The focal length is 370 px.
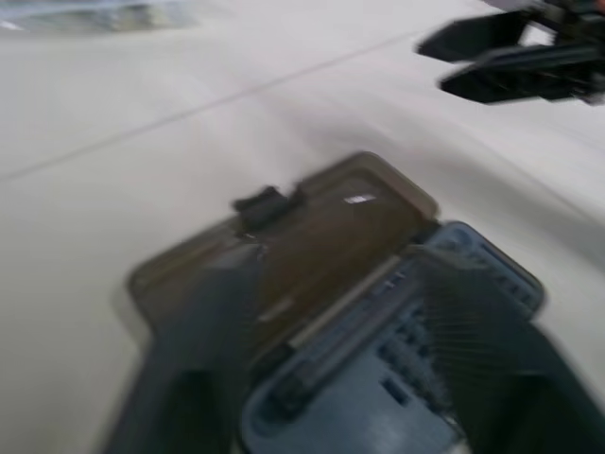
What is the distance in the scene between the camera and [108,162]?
245 millimetres

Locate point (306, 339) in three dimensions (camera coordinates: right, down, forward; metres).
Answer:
(0.002, 0.055, 0.187)

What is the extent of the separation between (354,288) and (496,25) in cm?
21.2

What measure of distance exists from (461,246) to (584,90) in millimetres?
112

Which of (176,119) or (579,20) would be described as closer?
(579,20)

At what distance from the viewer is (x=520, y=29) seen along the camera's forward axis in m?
0.256

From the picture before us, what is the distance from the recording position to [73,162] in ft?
0.786

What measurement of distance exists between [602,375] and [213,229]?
24.1 cm

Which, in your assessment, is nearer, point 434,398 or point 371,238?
point 434,398

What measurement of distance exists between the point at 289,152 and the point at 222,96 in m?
0.085

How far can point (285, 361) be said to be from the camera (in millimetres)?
178

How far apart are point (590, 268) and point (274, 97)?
0.925ft

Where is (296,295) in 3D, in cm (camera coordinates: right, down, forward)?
(-0.3, 3.6, 20.3)

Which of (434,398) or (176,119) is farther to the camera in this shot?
(176,119)

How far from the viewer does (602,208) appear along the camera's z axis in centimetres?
32.2

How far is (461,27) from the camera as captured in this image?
26.0 centimetres

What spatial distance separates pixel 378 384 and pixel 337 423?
0.028 metres

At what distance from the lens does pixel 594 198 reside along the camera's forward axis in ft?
1.084

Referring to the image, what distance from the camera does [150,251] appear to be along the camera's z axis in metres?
0.207

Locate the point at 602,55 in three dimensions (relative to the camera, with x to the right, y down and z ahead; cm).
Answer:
(15.9, -9.2, 19.4)

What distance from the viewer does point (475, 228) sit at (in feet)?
0.888
